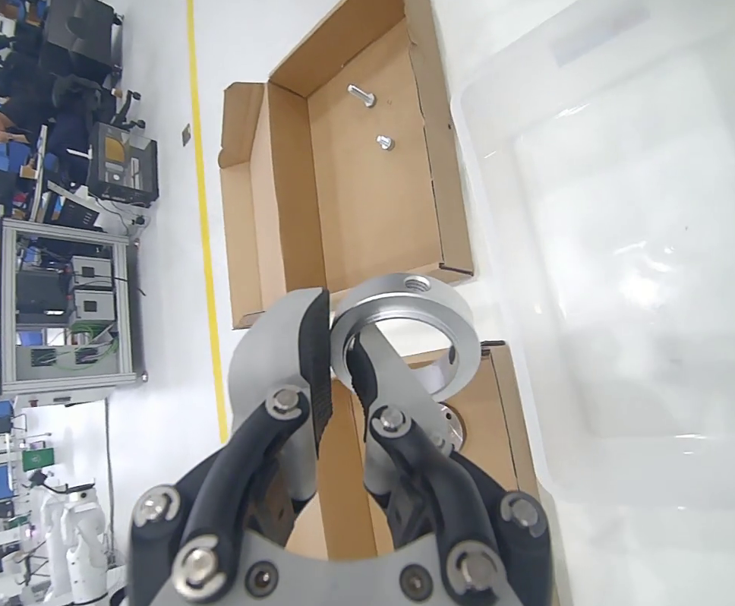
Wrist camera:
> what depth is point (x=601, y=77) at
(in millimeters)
304 mm
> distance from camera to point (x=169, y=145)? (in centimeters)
256 cm
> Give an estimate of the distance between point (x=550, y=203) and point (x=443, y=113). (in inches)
5 in
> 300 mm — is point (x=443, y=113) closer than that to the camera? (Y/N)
N
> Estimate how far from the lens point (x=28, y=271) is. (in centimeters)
280 cm
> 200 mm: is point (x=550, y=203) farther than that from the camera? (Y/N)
Y
